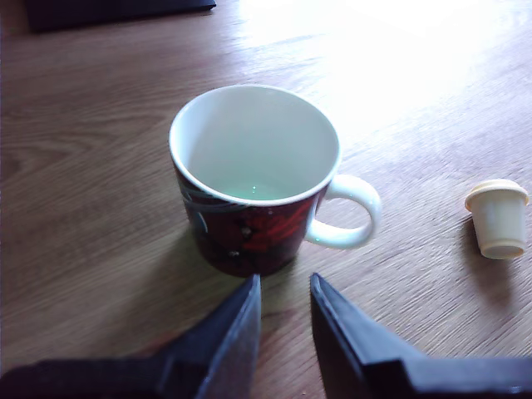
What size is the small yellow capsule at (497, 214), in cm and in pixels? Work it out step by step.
Actual size ≈ 5.1 cm
Edge pixels: (497, 179), (497, 259)
Apparent size = 259 − 179 = 80 px
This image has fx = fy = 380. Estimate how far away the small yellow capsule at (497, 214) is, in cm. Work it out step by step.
Depth = focal length × actual size / apparent size = 380 × 5.1 / 80 = 24.2 cm
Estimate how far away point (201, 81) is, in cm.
33.5
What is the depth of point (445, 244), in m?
0.248
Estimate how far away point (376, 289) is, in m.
0.224
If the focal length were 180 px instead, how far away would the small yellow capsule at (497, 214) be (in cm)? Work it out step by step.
Depth = focal length × actual size / apparent size = 180 × 5.1 / 80 = 11.5 cm
